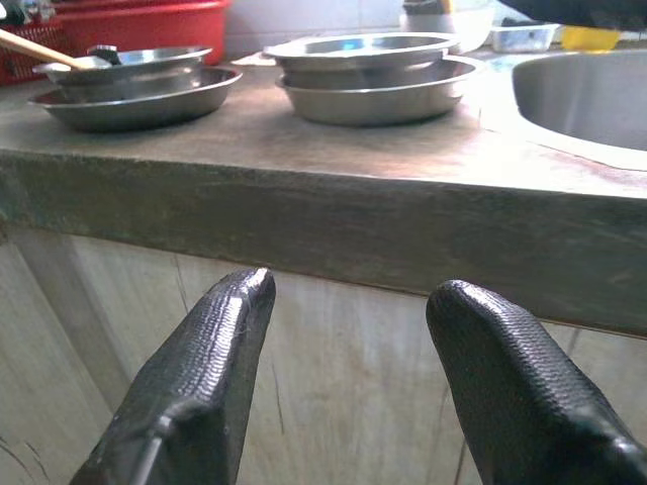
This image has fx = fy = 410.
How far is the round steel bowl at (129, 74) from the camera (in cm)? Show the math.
Physical size ~ 12.2 cm
Opposite edges: (57, 84), (201, 66)
Size in pixels = sqrt((201 - 57)**2 + (84 - 66)**2) = 145 px
Distance from the camera = focal length * physical size / size in pixels = 410 * 12.2 / 145 = 34.5 cm
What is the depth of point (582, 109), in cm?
58.9
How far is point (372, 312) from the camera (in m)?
0.305
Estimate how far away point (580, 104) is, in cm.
58.5
